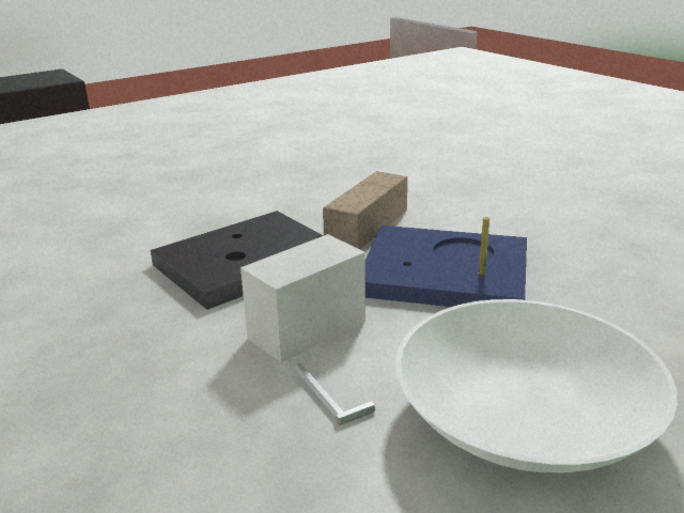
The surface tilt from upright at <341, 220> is 0 deg.
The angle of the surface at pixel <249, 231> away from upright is 90 deg.
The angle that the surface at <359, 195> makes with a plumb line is 90 deg.
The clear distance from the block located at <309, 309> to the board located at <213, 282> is 2 inches.
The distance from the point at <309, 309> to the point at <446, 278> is 5 inches.
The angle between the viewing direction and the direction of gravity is 63 deg.
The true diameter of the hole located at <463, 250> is 2 inches.
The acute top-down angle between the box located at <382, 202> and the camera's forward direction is 30 deg.
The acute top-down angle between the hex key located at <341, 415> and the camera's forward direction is 29 deg.
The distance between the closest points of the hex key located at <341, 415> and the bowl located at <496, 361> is 1 inch.
